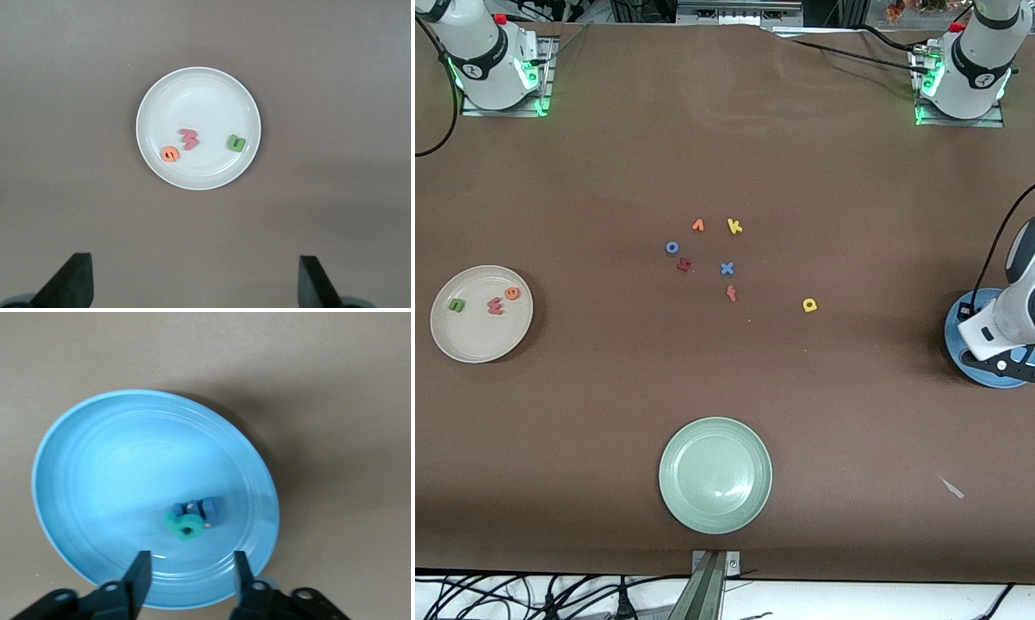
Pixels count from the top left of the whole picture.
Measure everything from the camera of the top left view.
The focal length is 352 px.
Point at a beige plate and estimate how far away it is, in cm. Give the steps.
Pixel: (192, 98)
Edge pixels: (135, 128), (262, 128)
Size in pixels = 262 - 135 = 127 px
Real size ≈ 20.1 cm
Distance = focal length · real size / size in pixels = 352 · 20.1 / 127 = 55.7 cm
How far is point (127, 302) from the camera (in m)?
0.637
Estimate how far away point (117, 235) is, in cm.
61.5
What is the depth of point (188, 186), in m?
0.582
